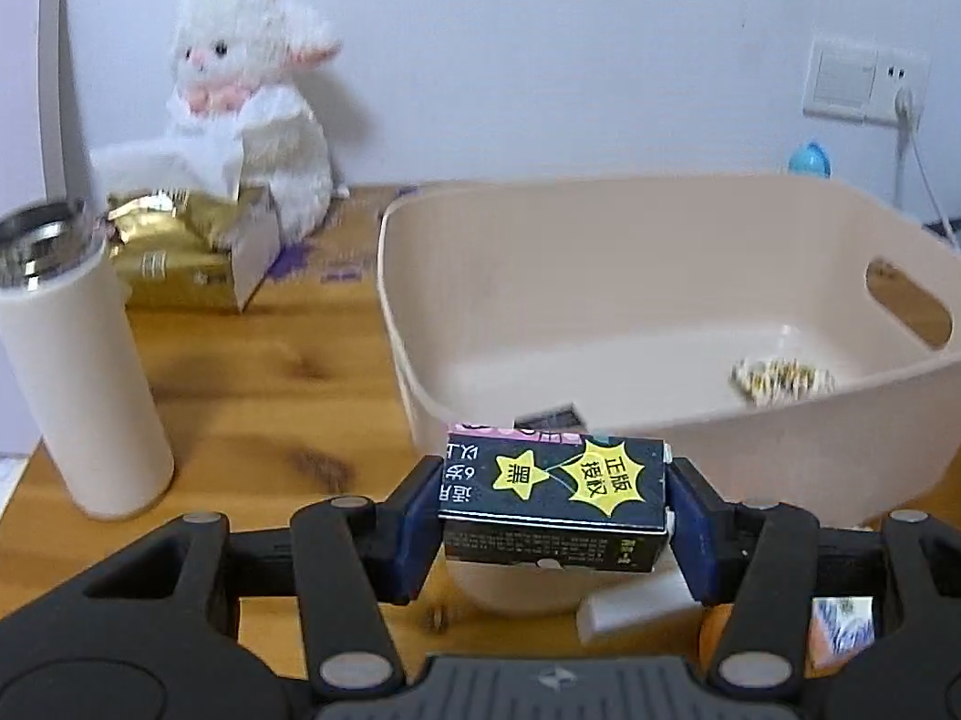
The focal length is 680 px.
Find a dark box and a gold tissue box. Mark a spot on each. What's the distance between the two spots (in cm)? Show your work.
Dark box: at (563, 498), depth ≈ 13.5 cm
Gold tissue box: at (199, 252), depth ≈ 44.7 cm
Gap across the image ≈ 27.5 cm
Depth gap = 44.7 - 13.5 = 31.2 cm
Straight-line distance = √(gap across the image² + depth gap²) = √(27.5² + 31.2²) = 41.6 cm
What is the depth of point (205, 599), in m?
0.070
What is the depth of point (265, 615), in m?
0.261
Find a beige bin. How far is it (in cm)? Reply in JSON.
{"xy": [619, 301], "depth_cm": 43.2}
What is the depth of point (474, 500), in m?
0.132
